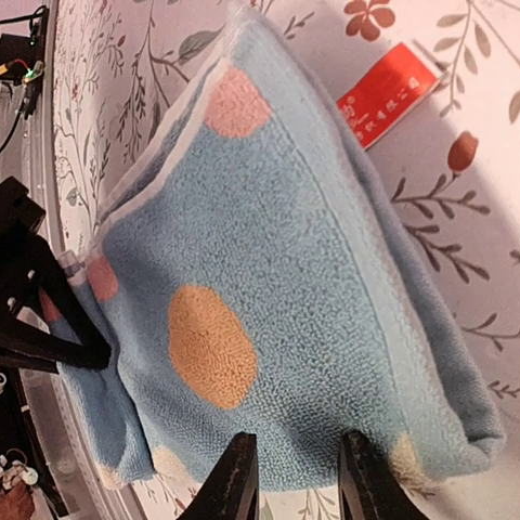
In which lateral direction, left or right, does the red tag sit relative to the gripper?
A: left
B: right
B
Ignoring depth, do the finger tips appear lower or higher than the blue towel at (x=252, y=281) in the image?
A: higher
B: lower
B
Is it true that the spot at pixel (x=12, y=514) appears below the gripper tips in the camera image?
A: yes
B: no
A
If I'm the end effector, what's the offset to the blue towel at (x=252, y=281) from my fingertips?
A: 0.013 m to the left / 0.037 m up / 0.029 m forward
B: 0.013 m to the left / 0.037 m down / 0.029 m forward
A
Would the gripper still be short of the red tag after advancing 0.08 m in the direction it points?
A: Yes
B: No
B
